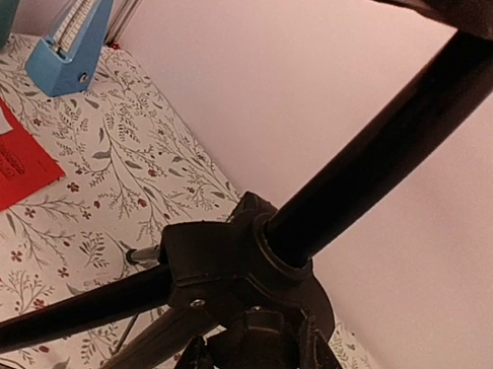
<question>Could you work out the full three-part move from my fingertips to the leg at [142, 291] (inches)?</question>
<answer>left 1.3, up 0.6 and forward 0.3</answer>
